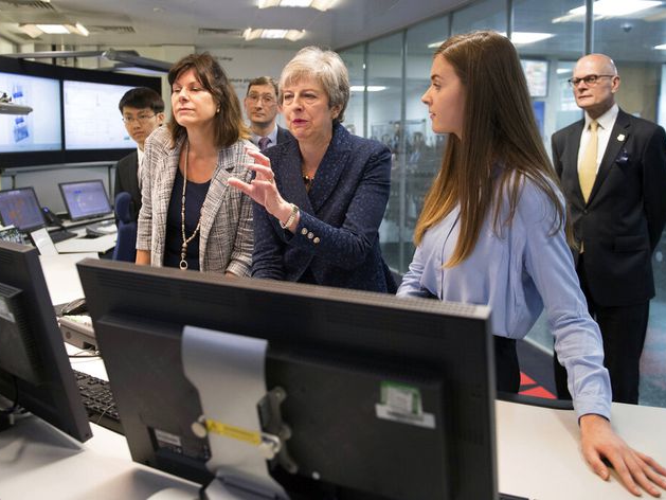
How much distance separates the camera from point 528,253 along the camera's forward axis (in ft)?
4.28

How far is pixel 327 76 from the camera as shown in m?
1.82

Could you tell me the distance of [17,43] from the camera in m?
8.83

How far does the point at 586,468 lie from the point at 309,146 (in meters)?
1.15

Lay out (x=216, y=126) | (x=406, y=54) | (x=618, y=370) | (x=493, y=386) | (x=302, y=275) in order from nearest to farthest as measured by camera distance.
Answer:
(x=493, y=386) < (x=302, y=275) < (x=216, y=126) < (x=618, y=370) < (x=406, y=54)

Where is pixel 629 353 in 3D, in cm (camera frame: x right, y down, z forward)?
(137, 48, 288)

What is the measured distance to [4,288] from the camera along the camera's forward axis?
1.14 metres

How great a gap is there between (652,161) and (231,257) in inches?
78.2

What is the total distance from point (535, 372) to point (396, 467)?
3935 millimetres

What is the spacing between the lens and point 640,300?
2.86 meters

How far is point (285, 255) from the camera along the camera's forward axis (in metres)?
1.84

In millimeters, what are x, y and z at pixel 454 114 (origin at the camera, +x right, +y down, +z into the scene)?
(272, -301, 1397)

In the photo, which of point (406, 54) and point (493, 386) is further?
point (406, 54)

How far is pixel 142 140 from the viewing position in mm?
3892

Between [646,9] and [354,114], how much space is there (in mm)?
5246

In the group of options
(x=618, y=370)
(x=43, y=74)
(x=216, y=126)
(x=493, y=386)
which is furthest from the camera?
(x=43, y=74)

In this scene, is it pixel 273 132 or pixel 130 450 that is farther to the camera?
pixel 273 132

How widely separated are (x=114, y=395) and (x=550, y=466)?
0.79 meters

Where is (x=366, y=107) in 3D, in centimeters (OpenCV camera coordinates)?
(44, -186, 820)

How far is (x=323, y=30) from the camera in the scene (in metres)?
8.02

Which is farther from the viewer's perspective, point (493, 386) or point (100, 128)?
point (100, 128)

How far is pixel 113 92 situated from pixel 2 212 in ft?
8.32

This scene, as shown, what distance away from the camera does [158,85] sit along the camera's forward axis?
7.18 m
